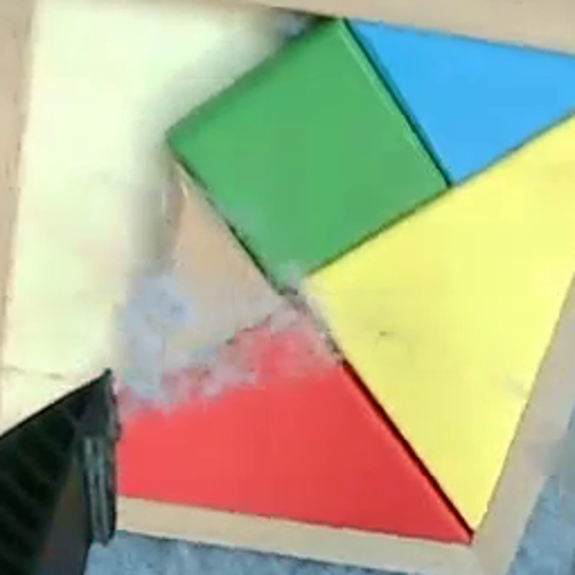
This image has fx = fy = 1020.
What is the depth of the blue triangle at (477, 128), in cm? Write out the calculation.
True size: about 2.2 cm
Edge pixels: (470, 175), (491, 44)
Size in pixels = sqrt((491 - 470)^2 + (175 - 44)^2) = 133 px
Distance from the camera = focal length * true size / size in pixels = 1020 * 2.2 / 133 = 16.9 cm
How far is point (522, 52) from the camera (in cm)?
16.5
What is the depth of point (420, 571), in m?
0.211
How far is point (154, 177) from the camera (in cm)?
18.2
